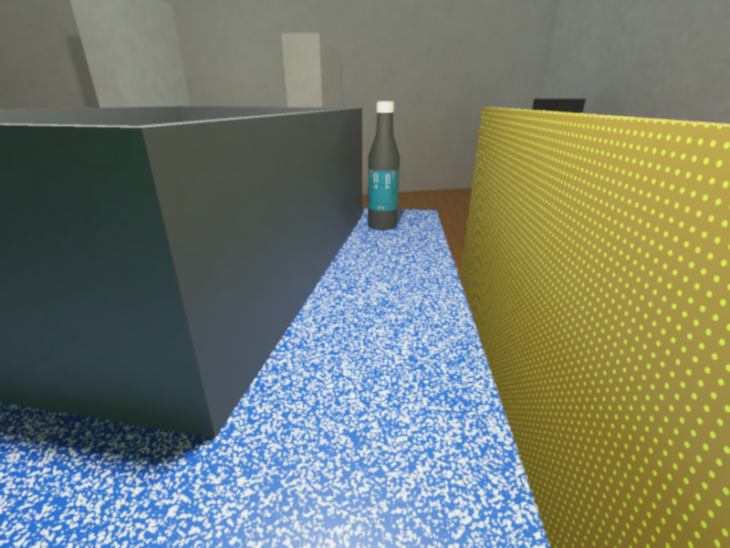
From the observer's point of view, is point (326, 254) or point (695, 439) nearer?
point (695, 439)

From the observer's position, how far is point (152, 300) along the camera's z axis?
231 millimetres

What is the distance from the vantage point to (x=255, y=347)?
13.10 inches

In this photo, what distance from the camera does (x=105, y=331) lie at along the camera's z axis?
9.87 inches

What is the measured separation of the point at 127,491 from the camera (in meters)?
0.240

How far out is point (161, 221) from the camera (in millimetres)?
205

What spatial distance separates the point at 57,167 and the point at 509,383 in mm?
544

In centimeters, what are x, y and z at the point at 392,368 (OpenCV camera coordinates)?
(2.7, 9.1, 35.2)

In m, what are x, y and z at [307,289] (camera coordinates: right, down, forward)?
(-0.074, 0.021, 0.472)

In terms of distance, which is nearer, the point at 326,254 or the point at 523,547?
the point at 523,547

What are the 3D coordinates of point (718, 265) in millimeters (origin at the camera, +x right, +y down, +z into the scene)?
(191, -5, 197)

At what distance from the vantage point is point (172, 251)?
0.214 meters

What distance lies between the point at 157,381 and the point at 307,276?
0.227 metres

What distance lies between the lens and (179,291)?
22.4cm

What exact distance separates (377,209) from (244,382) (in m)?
0.468

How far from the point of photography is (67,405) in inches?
11.60

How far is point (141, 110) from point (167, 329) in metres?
0.617

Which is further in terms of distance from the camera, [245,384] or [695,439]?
[245,384]

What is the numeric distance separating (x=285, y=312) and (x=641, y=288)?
31.7 cm

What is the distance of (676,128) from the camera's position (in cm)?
23.1

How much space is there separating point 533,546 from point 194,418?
0.781 feet

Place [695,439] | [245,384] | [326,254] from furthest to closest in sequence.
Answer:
1. [326,254]
2. [245,384]
3. [695,439]

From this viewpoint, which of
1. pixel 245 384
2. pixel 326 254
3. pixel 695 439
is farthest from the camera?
pixel 326 254
